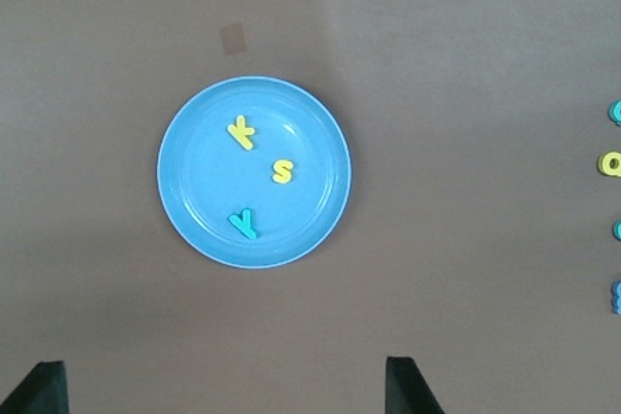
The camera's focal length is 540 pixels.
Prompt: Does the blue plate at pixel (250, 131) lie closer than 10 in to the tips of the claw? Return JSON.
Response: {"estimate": false}

